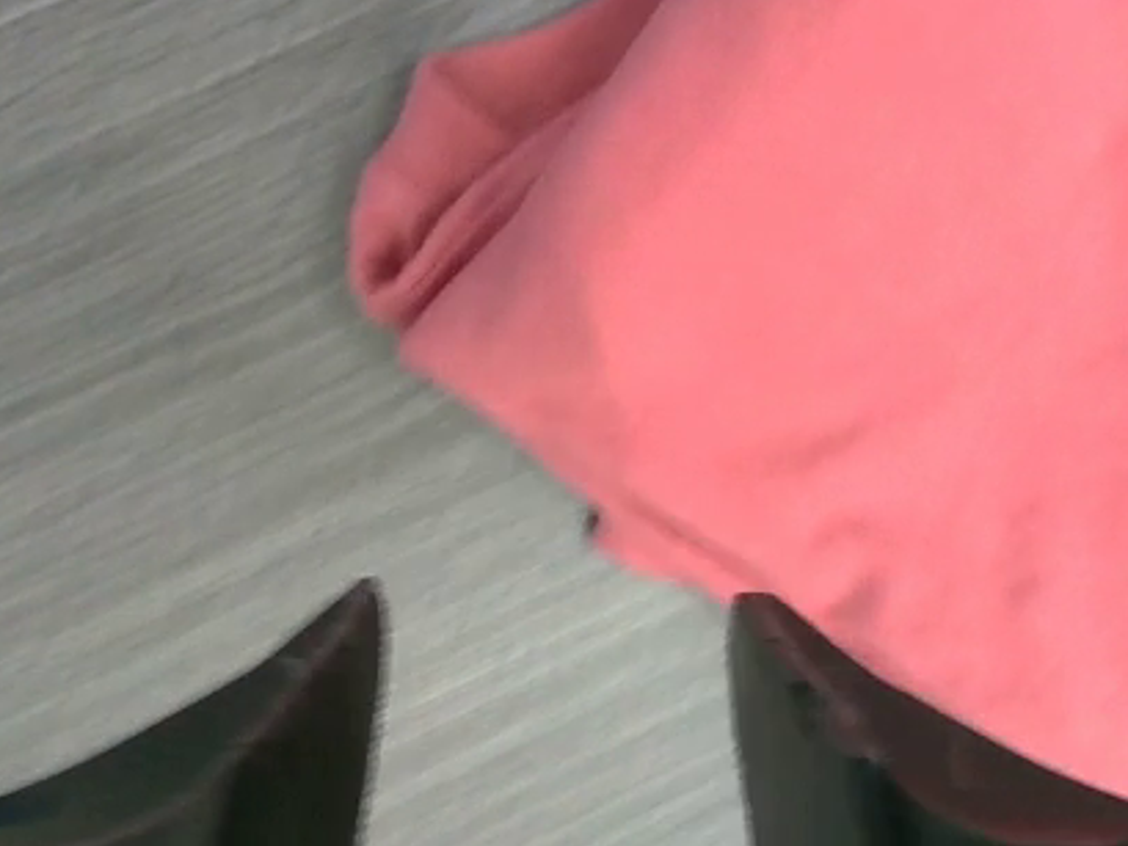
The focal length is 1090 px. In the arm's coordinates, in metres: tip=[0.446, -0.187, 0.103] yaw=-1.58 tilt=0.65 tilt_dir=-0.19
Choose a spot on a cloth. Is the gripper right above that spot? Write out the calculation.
Cloth: at (963, 252)
Going straight down, the gripper lands at: (516, 466)
Error right in the picture ≈ 0.082 m
Error up in the picture ≈ 0.046 m
Picture right, in the arm's axes = (cos(yaw), sin(yaw)) = (cos(-1.58), sin(-1.58)) = (-0.009, -1.000)
Picture up, in the arm's axes = (-sin(yaw), cos(yaw)) = (1.000, -0.009)
Move = error right × picture right + error up × picture up = 0.082 × (-0.009, -1.000) + 0.046 × (1.000, -0.009) = (0.045, -0.082) m
Goal = tip + move = (0.446, -0.187) + (0.045, -0.082) = (0.491, -0.269) m
Distance to move = √(0.045² + (-0.082)²) = 0.094 m
Lined up (within 0.02 m)? 0.094 ≥ 0.02, so no
